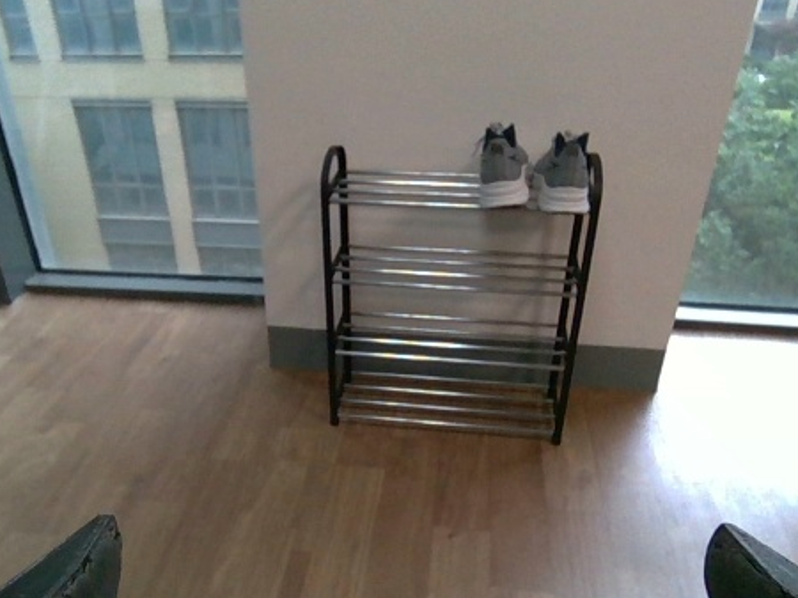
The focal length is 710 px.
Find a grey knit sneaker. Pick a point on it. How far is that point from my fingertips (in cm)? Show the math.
Where the fingertips would meet: pixel (412, 541), depth ≈ 10.0 cm
Grey knit sneaker: pixel (504, 162), depth ≈ 120.4 cm
Forward = object depth - fingertip depth = 120.4 - 10.0 = 110.4 cm
Right of the fingertips ≈ 24.4 cm
Down from the fingertips ≈ -39.9 cm
Straight-line distance = sqrt(forward^2 + right^2 + down^2) = sqrt(110.4^2 + 24.4^2 + (-39.9)^2) = 119.9 cm
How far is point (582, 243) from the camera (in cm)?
137.0
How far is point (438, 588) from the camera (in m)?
1.065
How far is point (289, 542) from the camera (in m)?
1.145
